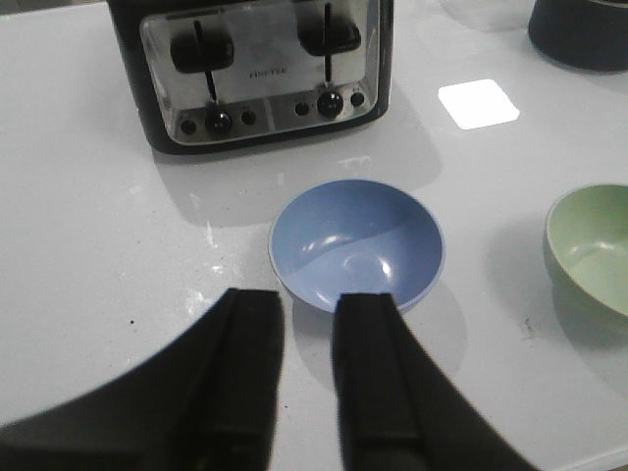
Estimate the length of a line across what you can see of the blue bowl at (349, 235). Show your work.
True size: about 13.4 cm
Edges: (269, 246), (442, 244)
Size in the image = sqrt((442 - 269)^2 + (246 - 244)^2) = 173 px
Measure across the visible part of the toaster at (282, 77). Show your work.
True size: about 25.2 cm
Edges: (128, 77), (390, 77)
Size in the image = 390 - 128 = 262 px
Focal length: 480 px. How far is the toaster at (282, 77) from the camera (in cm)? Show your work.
Distance from the camera = focal length * true size / size in the image = 480 * 25.2 / 262 = 46.2 cm
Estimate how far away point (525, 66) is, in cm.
61.6
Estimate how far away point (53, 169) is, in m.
0.511
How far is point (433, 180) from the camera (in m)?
0.488
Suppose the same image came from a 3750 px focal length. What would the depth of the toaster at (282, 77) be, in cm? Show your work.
Distance from the camera = focal length * true size / size in the image = 3750 * 25.2 / 262 = 360.7 cm
